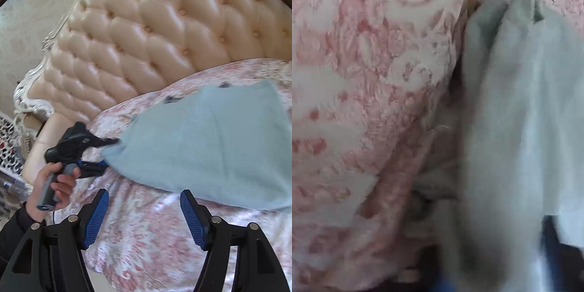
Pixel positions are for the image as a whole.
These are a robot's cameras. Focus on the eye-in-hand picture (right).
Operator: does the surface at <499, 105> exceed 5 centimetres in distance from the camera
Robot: yes
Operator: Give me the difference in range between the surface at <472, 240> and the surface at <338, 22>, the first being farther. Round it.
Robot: The gap is 2 centimetres.
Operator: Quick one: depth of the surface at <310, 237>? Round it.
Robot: Close to 8 centimetres.
